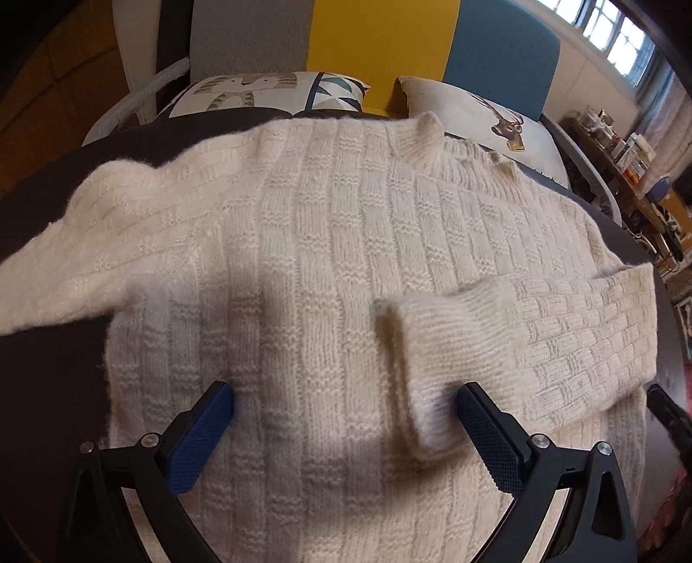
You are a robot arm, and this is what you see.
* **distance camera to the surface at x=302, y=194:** 0.151 metres
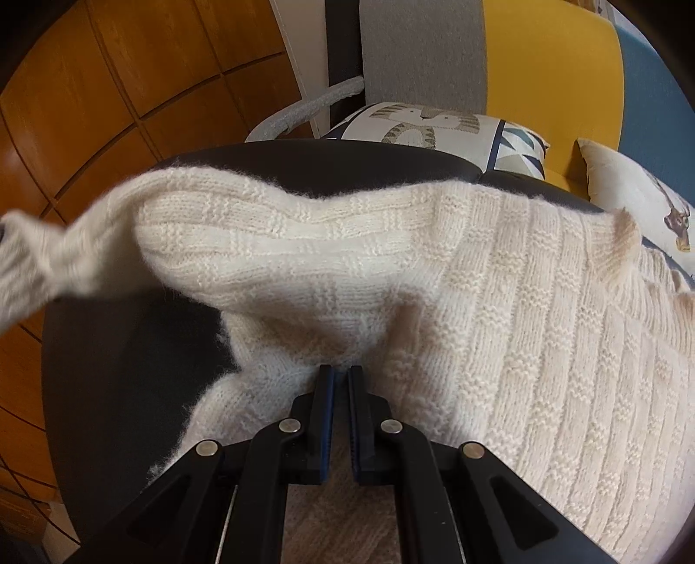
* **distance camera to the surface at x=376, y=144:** 0.266 metres
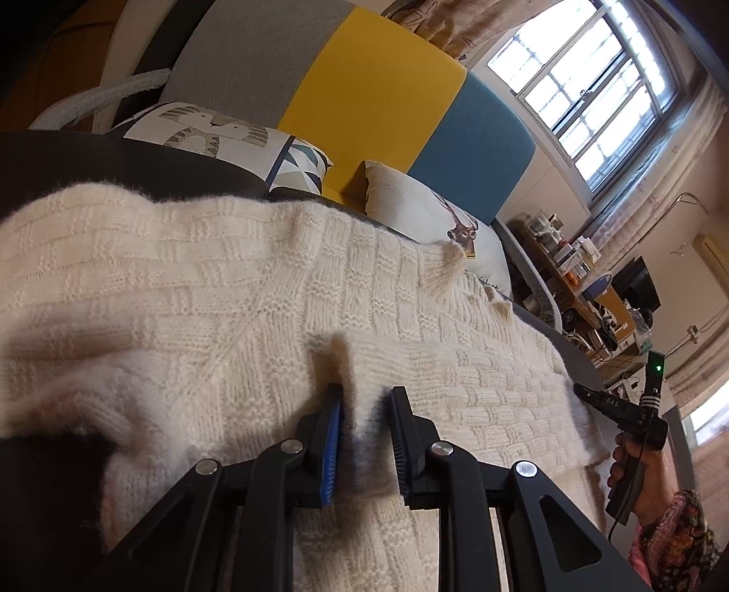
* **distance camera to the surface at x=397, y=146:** 0.646 metres
